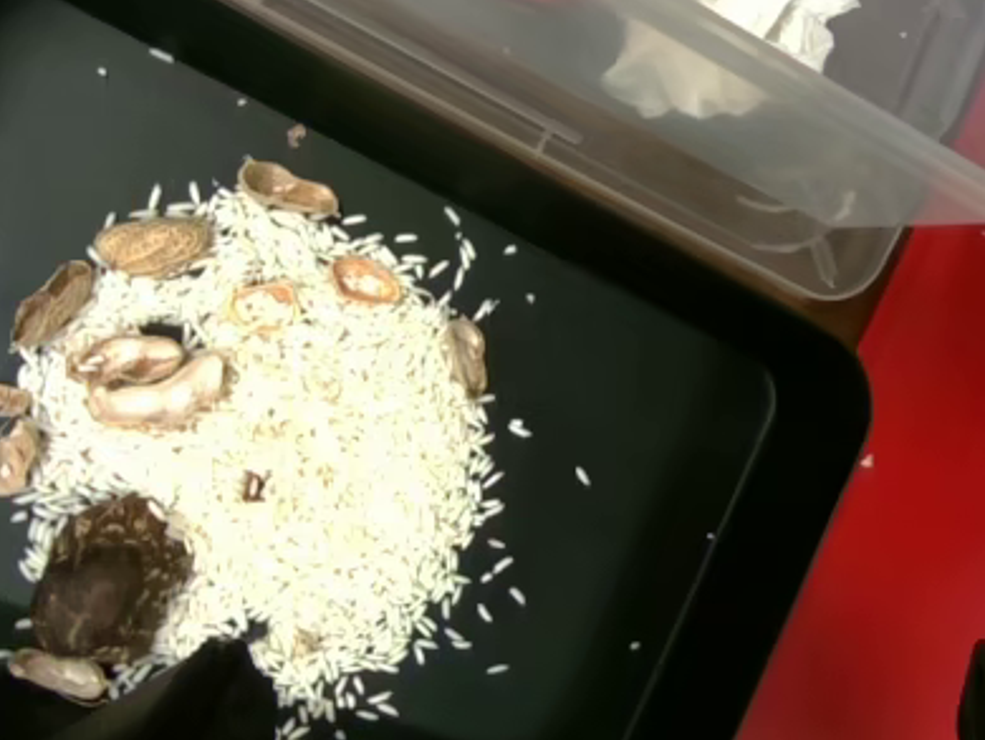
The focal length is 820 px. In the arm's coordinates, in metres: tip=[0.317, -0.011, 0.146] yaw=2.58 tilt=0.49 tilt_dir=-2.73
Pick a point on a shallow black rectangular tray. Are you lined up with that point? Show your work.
Shallow black rectangular tray: pixel (675, 387)
Going straight down, the gripper lands at: (463, 478)
Error right in the image ≈ 0.067 m
Error up in the image ≈ 0.027 m
Image right, in the arm's axes = (cos(yaw), sin(yaw)) = (cos(2.58), sin(2.58)) = (-0.846, 0.533)
Image up, in the arm's axes = (-sin(yaw), cos(yaw)) = (-0.533, -0.846)
Move = error right × image right + error up × image up = 0.067 × (-0.846, 0.533) + 0.027 × (-0.533, -0.846) = (-0.071, 0.013) m
New position = tip + move = (0.317, -0.011) + (-0.071, 0.013) = (0.246, 0.002) m
Distance to move = √((-0.071)² + 0.013²) = 0.072 m
Lined up (within 0.02 m)? 0.072 ≥ 0.02, so no
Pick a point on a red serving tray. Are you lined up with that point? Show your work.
Red serving tray: pixel (950, 569)
Going straight down, the gripper lands at: (463, 478)
Error right in the image ≈ 0.177 m
Error up in the image ≈ -0.040 m
Image right, in the arm's axes = (cos(yaw), sin(yaw)) = (cos(2.58), sin(2.58)) = (-0.846, 0.533)
Image up, in the arm's axes = (-sin(yaw), cos(yaw)) = (-0.533, -0.846)
Move = error right × image right + error up × image up = 0.177 × (-0.846, 0.533) + (-0.040) × (-0.533, -0.846) = (-0.128, 0.128) m
New position = tip + move = (0.317, -0.011) + (-0.128, 0.128) = (0.189, 0.117) m
Distance to move = √((-0.128)² + 0.128²) = 0.181 m
Lined up (within 0.02 m)? 0.181 ≥ 0.02, so no
